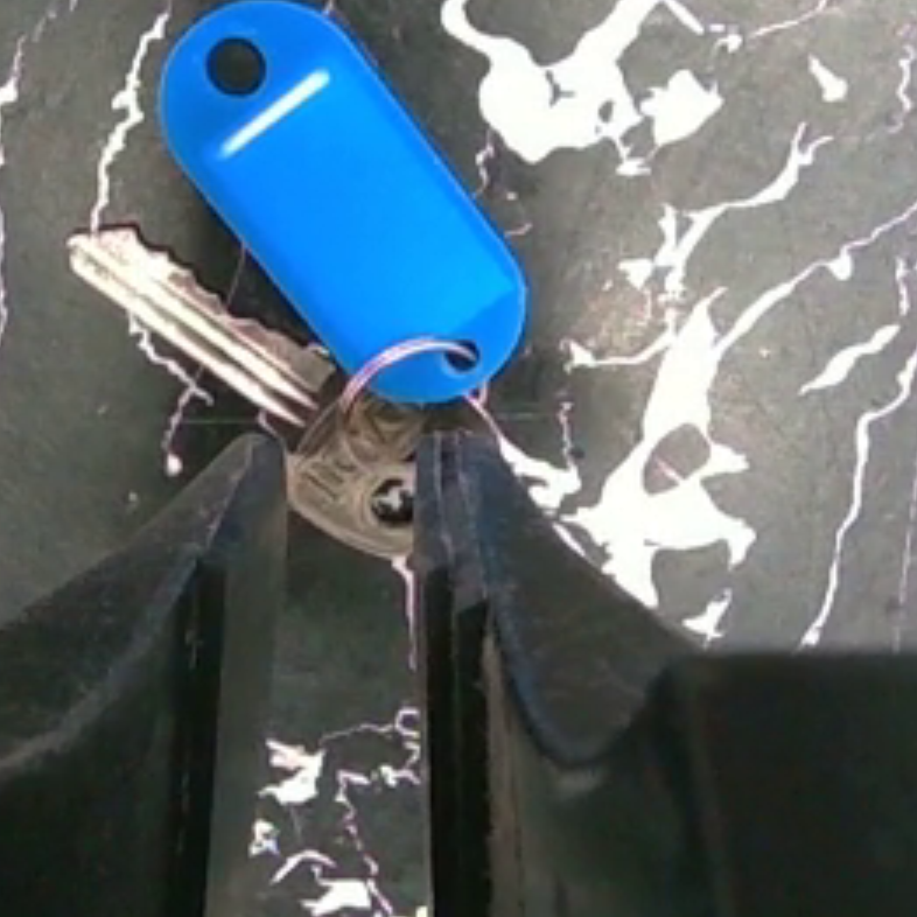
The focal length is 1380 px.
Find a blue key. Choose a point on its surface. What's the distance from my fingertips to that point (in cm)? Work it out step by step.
Where the fingertips would meet: pixel (347, 459), depth: about 14.9 cm
Blue key: pixel (285, 124), depth: about 13.6 cm
Ahead = object depth - fingertip depth = 13.6 - 14.9 = -1.3 cm
Right of the fingertips: about -0.5 cm
Down from the fingertips: about -3.4 cm
Total distance = sqrt(ahead^2 + right^2 + down^2) = sqrt((-1.3)^2 + (-0.5)^2 + (-3.4)^2) = 3.7 cm
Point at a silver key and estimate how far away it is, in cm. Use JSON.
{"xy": [355, 456], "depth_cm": 15.6}
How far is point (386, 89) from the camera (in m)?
0.139
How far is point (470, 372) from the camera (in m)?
0.146
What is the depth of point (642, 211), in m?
0.149
